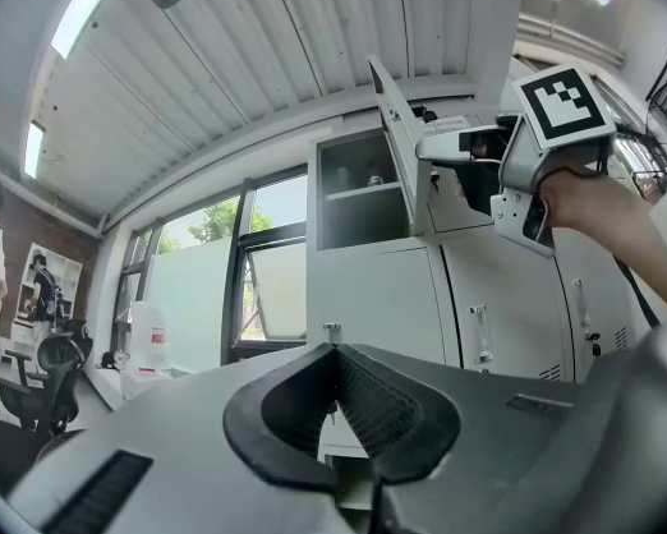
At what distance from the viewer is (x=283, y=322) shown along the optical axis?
1495 millimetres

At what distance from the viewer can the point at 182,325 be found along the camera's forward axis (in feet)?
5.181

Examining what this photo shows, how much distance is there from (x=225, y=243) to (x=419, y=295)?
1758mm

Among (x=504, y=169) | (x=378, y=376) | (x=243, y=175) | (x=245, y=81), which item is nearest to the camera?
(x=378, y=376)

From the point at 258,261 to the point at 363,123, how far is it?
1395mm

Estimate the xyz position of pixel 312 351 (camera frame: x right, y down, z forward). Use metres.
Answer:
(-0.011, 0.046, 0.100)

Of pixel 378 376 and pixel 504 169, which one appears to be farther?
pixel 504 169

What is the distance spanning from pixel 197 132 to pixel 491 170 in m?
2.266

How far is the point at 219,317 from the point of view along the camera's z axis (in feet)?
4.811

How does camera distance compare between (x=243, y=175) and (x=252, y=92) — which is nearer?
(x=252, y=92)

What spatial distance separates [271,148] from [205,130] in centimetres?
77.9

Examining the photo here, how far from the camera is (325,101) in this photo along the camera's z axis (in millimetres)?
1198

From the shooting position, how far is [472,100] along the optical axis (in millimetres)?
986

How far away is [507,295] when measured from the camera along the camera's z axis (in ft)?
1.083

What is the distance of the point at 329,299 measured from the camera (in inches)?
17.49

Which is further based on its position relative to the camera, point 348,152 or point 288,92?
point 288,92

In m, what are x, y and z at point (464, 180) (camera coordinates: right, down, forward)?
(0.152, -0.097, 0.183)

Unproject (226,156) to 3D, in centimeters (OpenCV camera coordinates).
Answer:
(-101.9, -102.6, 151.1)

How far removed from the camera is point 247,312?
150.8 centimetres

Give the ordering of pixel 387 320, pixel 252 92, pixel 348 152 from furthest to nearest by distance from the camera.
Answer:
pixel 252 92 → pixel 348 152 → pixel 387 320

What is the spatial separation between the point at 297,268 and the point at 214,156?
1366 millimetres

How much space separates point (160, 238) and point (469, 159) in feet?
10.524

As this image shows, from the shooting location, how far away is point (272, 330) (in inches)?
59.54
